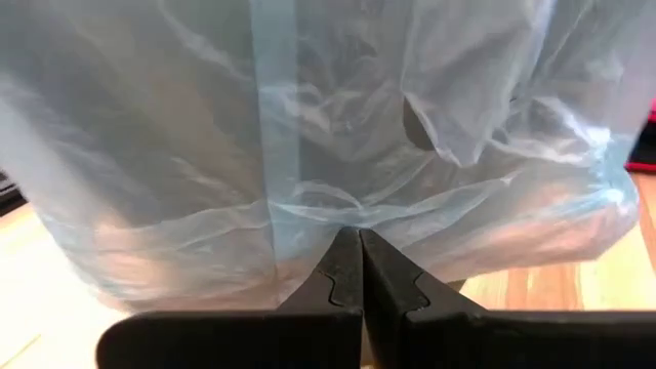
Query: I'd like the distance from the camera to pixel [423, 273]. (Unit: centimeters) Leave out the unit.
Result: 7.3
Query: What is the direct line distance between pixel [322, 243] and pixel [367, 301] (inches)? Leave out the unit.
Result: 1.7
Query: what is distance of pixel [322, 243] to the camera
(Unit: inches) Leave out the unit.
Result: 4.9
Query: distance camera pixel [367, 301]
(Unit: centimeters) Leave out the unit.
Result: 8.4
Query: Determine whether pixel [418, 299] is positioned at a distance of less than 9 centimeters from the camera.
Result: yes
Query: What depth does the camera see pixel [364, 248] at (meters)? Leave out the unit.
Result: 0.088
